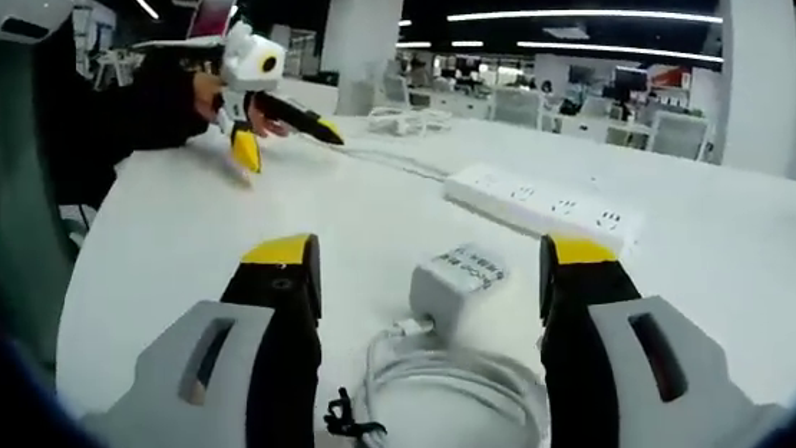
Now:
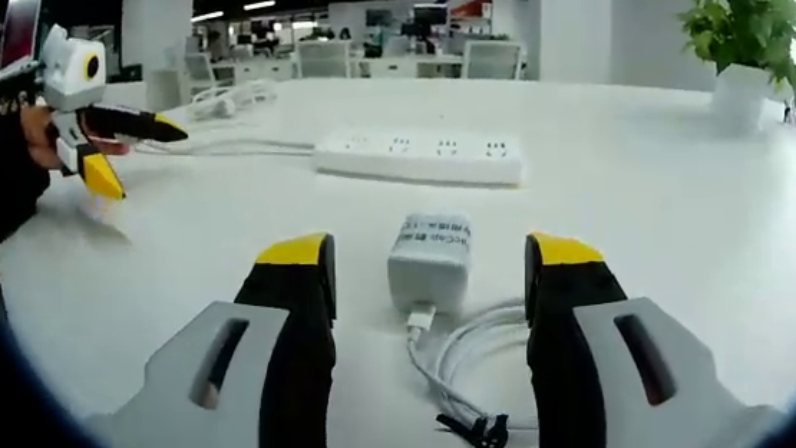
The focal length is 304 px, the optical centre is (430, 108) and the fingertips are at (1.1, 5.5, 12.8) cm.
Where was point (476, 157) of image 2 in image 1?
[585, 222]
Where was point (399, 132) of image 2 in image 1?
[531, 183]
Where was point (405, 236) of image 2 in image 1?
[444, 255]
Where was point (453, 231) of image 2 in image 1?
[486, 269]
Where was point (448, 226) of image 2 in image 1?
[486, 263]
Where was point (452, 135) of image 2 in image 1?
[576, 196]
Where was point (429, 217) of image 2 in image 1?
[479, 251]
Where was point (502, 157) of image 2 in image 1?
[610, 229]
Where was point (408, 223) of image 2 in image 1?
[459, 249]
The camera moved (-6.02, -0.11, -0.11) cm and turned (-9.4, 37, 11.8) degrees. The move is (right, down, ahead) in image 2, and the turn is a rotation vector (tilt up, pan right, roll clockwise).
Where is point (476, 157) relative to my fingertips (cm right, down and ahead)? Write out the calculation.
Match in image 1: (585, 222)
Lens distortion: too large to triangulate
Depth by eye ≈ 26.9 cm
Right of the camera = (x - centre x) · depth / focal length = (476 - 430) · 26.9 / 304 = 4.1 cm
Down from the camera = (y - centre y) · depth / focal length = (157 - 108) · 26.9 / 304 = 4.3 cm
Offset = (right, down, depth) - fingertips = (4.1, 4.3, 26.9) - (1.1, 5.5, 12.8) = (3.0, -1.2, 14.1) cm
Between the fingers? no
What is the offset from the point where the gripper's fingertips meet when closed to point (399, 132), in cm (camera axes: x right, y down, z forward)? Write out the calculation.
Match in image 1: (531, 183)
Lens distortion: too large to triangulate
Depth by eye ≈ 31.6 cm
Right of the camera = (x - centre x) · depth / focal length = (399 - 430) · 31.6 / 304 = -3.2 cm
Down from the camera = (y - centre y) · depth / focal length = (132 - 108) · 31.6 / 304 = 2.5 cm
Offset = (right, down, depth) - fingertips = (-3.2, 2.5, 31.6) - (1.1, 5.5, 12.8) = (-4.3, -3.0, 18.8) cm
Between the fingers? no
